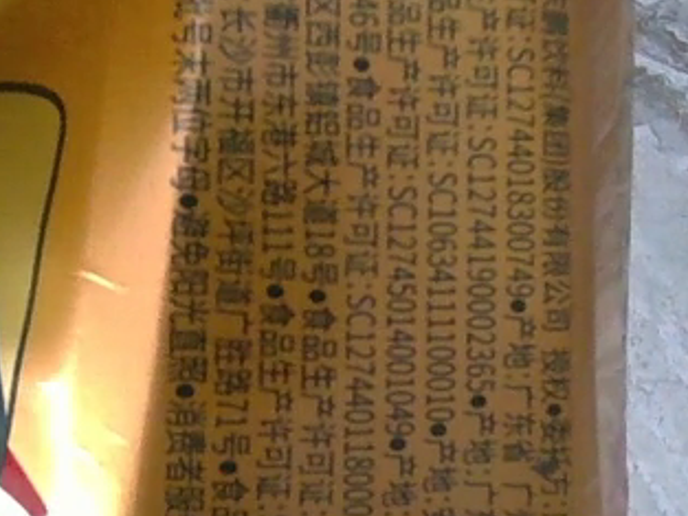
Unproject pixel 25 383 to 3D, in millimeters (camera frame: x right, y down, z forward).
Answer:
(-23, 9, 60)

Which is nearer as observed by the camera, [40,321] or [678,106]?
[40,321]

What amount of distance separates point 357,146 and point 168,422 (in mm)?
24

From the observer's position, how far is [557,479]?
66 millimetres

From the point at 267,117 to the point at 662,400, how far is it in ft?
0.876

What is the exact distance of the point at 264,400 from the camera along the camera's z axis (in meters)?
0.061

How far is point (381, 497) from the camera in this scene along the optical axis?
62mm

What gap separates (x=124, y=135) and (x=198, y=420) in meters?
0.021

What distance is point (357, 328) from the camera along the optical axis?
0.205 feet

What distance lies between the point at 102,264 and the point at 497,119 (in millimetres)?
31

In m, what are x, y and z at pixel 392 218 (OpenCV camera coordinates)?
(0.003, -0.003, 0.063)

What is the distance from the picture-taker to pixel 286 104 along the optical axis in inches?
2.43

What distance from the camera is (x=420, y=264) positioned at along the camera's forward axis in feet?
0.209

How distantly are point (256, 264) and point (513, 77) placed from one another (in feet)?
0.078

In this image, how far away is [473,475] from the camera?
0.064 metres

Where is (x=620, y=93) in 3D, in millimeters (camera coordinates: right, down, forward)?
(22, -13, 71)

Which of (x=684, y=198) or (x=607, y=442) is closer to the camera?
(x=607, y=442)

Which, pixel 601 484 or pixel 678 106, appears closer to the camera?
pixel 601 484

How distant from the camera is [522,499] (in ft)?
0.212

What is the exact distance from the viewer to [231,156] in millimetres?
61
